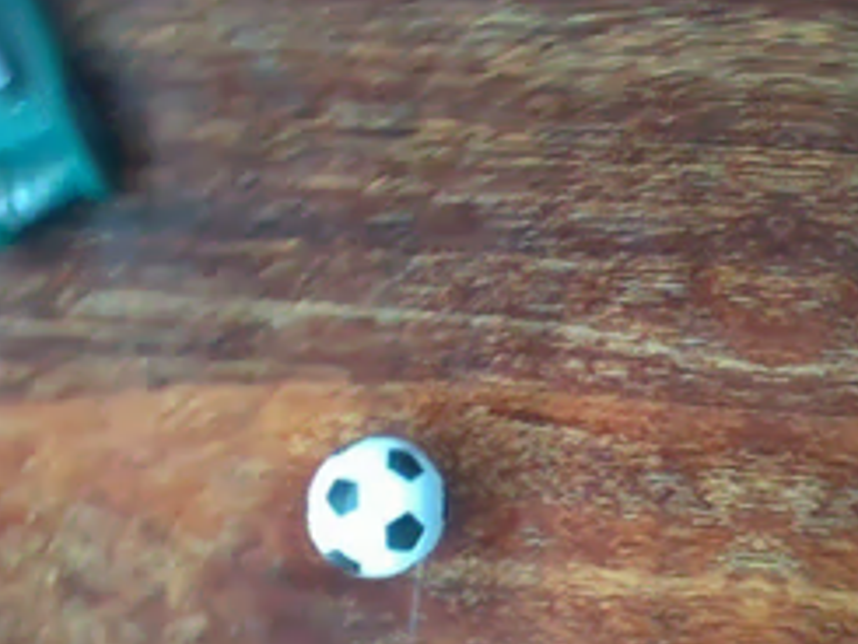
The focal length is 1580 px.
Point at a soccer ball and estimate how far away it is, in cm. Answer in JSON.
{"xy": [376, 488], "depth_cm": 38.9}
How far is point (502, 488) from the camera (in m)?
0.423
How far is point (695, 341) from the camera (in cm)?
42.3
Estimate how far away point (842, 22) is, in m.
0.421
